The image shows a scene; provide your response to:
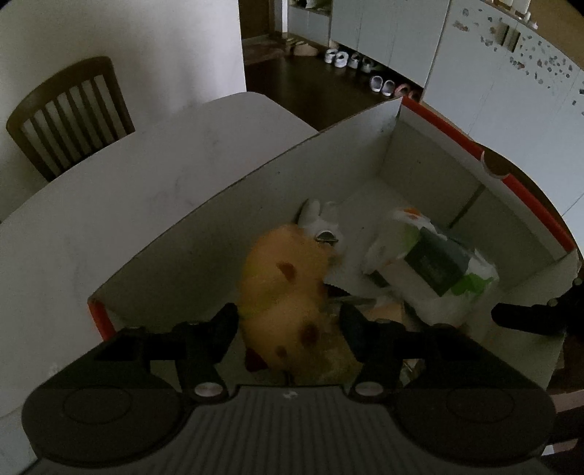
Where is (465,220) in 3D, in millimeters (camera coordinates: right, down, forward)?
(164, -22, 217)

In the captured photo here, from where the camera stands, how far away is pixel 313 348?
0.12 meters

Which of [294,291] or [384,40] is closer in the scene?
[294,291]

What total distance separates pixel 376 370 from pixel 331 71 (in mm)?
2285

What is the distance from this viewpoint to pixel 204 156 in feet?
1.00

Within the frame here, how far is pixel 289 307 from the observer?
0.407ft

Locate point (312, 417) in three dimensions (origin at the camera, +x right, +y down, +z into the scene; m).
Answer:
(0.005, 0.037, 0.049)

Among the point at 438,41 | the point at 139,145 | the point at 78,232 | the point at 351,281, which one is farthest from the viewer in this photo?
the point at 438,41

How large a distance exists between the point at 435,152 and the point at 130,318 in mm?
263

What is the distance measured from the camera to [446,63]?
1162 mm

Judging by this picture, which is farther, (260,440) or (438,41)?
(438,41)

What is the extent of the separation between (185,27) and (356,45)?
59.60 inches

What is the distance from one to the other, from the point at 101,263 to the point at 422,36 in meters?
1.89

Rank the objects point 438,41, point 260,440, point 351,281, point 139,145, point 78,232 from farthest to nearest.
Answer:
point 438,41
point 139,145
point 78,232
point 351,281
point 260,440

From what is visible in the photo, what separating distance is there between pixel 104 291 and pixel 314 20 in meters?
2.60

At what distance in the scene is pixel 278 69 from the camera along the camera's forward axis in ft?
6.05

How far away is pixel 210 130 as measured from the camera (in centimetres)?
32.9

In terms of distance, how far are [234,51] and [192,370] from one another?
1167 mm

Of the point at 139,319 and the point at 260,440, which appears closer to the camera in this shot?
the point at 260,440

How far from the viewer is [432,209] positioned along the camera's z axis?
0.24 metres

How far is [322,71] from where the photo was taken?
6.008 ft

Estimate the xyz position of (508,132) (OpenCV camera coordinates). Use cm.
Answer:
(124.5, -63.0, 108.0)

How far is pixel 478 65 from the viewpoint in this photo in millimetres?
994
